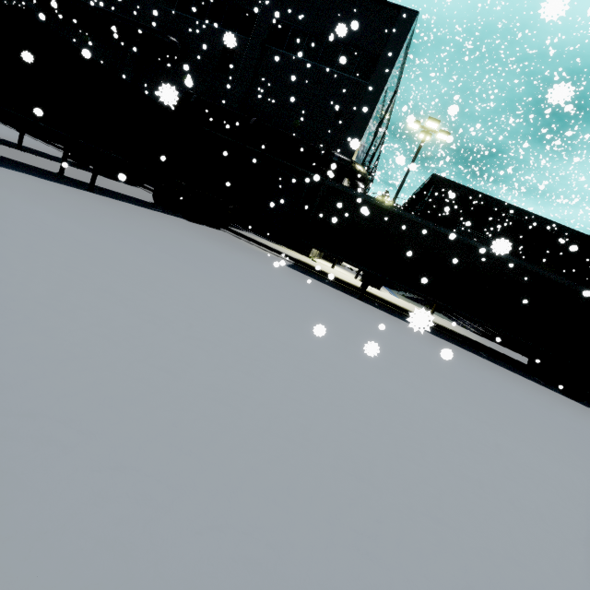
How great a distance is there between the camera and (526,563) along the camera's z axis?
231 centimetres

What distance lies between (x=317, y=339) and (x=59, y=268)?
12.6 feet

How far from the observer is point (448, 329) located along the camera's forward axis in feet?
47.0

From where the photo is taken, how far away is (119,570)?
4.17 feet

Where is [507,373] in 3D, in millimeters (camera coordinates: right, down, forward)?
(7839, 2908, 10883)

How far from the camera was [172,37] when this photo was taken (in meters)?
18.8

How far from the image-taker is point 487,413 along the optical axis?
5441 millimetres

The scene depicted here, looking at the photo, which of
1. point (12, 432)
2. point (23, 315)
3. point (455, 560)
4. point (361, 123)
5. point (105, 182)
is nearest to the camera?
point (12, 432)

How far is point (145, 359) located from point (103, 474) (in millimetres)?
1210

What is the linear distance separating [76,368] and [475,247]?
42.5 feet

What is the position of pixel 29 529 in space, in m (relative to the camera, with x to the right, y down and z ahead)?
(-1.14, 1.01, 1.27)

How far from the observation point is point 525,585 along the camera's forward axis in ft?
6.88

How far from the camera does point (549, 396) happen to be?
33.0ft

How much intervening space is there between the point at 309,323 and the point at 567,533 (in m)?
4.33

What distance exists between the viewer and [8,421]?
1.65m

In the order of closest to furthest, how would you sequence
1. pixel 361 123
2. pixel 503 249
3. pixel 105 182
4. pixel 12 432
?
pixel 12 432 < pixel 503 249 < pixel 105 182 < pixel 361 123

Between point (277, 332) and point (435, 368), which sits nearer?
point (277, 332)

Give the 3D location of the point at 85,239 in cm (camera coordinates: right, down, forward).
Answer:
(-362, -96, 510)

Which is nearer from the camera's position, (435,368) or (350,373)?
(350,373)

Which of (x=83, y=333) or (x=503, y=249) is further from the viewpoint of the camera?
(x=503, y=249)

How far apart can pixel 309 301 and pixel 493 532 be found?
235 inches

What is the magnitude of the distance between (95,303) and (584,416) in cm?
1343

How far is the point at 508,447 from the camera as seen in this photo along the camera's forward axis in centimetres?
434
